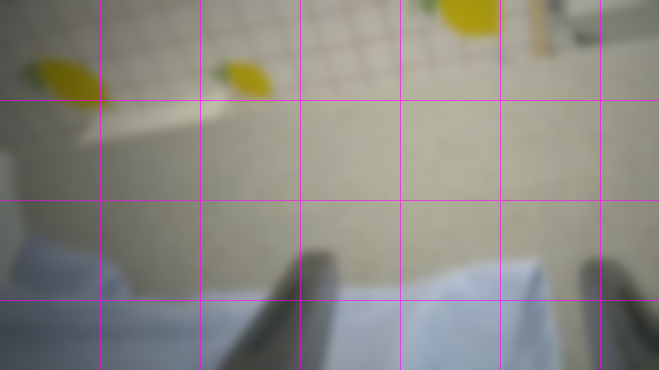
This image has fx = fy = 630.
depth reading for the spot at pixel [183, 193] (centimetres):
36.1
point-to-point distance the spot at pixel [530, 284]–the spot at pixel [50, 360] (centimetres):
15.6
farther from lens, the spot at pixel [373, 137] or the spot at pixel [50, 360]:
spot at pixel [373, 137]
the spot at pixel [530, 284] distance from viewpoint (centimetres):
20.9
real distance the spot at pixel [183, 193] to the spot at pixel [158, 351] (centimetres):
15.6
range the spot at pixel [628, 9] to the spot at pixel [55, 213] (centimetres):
94.6
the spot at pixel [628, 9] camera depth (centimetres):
99.9
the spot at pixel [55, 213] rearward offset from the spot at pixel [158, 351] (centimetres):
16.9
